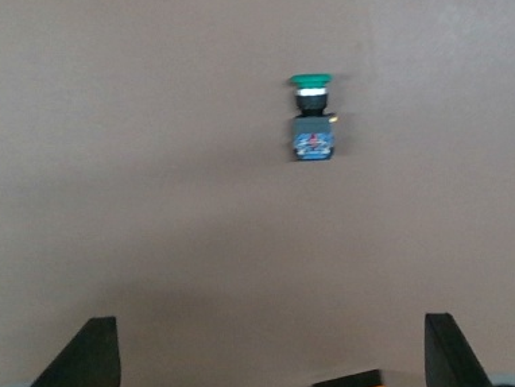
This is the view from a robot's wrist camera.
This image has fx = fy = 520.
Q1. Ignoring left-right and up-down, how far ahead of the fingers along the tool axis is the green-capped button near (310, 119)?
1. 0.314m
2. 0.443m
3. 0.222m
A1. 1. 0.314m

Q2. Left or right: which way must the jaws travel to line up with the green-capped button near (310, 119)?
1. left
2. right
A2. 2. right

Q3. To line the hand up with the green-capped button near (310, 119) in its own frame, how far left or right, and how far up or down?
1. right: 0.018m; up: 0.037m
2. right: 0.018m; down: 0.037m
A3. 1. right: 0.018m; up: 0.037m

